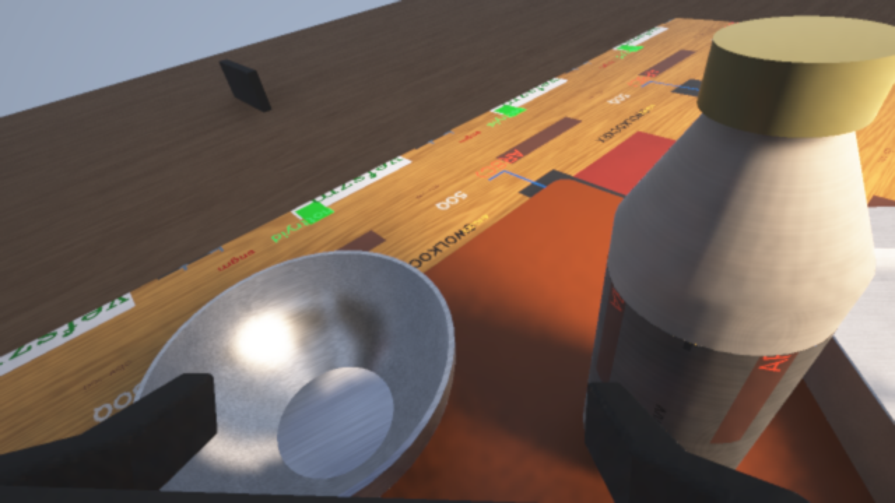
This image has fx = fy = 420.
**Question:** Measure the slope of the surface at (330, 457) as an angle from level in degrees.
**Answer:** 0°

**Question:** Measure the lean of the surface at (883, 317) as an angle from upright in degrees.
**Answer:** 90°

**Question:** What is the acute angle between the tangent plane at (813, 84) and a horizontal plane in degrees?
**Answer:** 90°

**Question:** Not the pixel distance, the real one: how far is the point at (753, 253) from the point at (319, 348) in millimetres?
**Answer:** 187 mm

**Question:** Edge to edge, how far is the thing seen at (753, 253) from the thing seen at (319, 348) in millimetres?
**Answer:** 49 mm

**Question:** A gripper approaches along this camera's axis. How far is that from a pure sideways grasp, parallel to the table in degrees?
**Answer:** 40°

